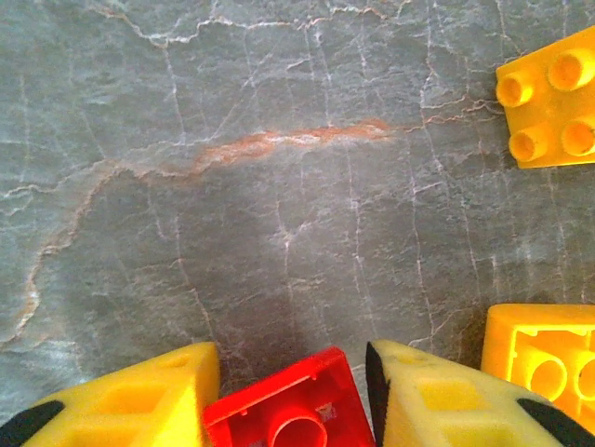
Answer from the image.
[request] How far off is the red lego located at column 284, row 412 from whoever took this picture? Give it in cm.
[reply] Depth: 7.3 centimetres.
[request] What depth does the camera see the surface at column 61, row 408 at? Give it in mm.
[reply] 62 millimetres, roughly.
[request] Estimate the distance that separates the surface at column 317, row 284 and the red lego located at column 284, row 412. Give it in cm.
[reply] About 3.5 centimetres, straight-line.
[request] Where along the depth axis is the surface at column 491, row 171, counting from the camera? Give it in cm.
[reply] Roughly 11.2 centimetres from the viewpoint.
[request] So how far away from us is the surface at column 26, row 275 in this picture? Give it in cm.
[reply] Roughly 8.3 centimetres from the viewpoint.
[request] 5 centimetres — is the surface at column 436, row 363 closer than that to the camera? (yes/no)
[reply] no
